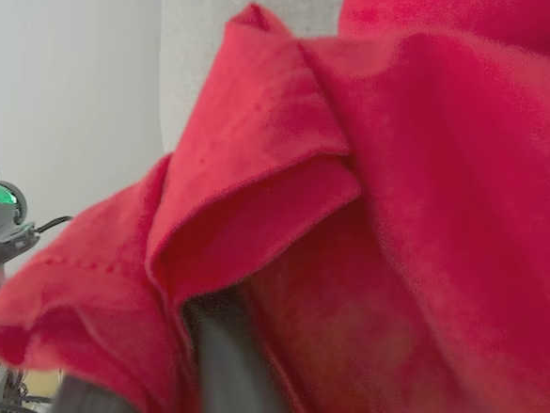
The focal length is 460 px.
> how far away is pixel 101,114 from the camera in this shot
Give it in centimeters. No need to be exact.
~64 cm.
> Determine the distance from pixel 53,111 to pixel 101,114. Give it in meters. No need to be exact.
~0.07 m.
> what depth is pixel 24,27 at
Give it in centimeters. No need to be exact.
~56 cm.
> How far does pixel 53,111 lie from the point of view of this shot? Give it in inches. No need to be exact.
~24 in.
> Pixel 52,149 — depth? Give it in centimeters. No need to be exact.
~62 cm.
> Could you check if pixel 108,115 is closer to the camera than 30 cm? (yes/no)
No.
